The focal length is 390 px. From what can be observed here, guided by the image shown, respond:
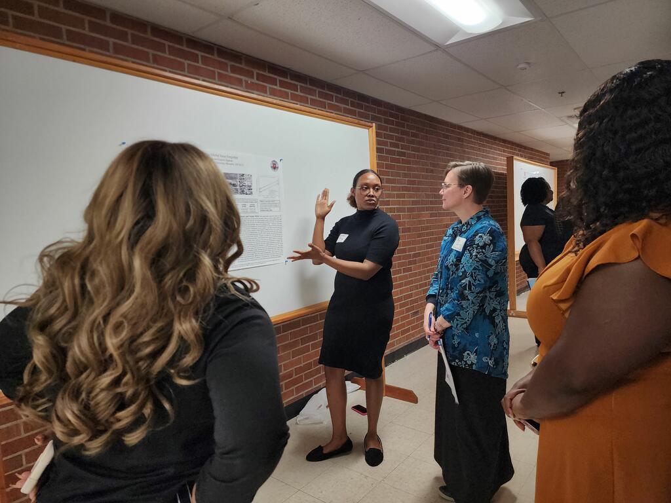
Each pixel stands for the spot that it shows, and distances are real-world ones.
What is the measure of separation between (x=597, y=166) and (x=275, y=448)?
94 centimetres

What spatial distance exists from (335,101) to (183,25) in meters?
1.42

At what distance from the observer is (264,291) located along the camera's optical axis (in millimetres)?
2404

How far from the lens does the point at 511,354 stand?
12.9ft

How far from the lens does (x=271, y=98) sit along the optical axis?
241cm

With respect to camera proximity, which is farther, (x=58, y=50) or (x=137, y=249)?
(x=58, y=50)

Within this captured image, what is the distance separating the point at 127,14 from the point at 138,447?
2.13m

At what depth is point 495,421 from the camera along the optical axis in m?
1.75

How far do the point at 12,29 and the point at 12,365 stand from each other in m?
1.61

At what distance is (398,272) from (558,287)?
3.16 metres

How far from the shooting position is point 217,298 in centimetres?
79

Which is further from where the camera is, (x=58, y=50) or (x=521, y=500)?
(x=521, y=500)

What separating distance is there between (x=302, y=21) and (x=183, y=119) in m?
0.87

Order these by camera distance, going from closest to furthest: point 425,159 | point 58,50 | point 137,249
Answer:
1. point 137,249
2. point 58,50
3. point 425,159

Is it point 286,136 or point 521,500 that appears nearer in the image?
point 521,500

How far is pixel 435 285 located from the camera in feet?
6.95

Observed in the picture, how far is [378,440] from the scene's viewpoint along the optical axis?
2367mm

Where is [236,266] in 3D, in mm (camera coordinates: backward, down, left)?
(-2262, 89, 576)

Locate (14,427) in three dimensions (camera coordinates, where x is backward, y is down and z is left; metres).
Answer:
(-1.75, 0.79, 1.44)

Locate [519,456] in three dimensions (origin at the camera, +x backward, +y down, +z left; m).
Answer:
(-2.32, 1.22, -1.10)

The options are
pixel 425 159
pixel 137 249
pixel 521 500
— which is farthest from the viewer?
pixel 425 159

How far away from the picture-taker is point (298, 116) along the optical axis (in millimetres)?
2529

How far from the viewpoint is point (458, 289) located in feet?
5.74
